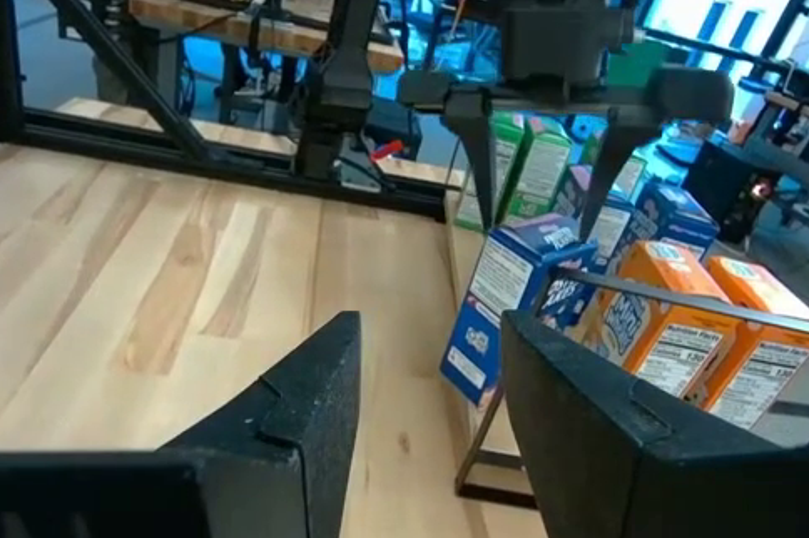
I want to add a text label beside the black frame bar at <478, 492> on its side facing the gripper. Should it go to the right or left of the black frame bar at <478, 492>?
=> left
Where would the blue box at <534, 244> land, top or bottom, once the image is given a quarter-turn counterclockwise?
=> top
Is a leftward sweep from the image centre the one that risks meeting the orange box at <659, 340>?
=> no
